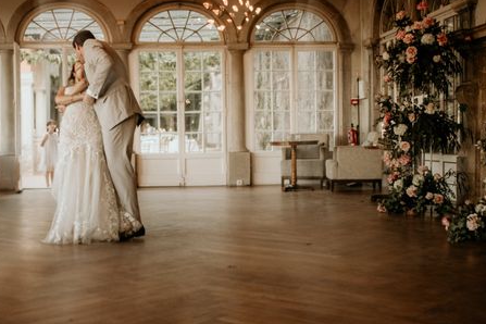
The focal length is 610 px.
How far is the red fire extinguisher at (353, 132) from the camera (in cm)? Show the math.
Edges: (353, 122), (351, 145)
Actual span ≈ 33.0 cm
Span in the image = √((353 − 351)² + (145 − 122)²) = 23 px
Depth = focal length × actual span / span in the image = 610 × 33.0 / 23 = 875.2 cm
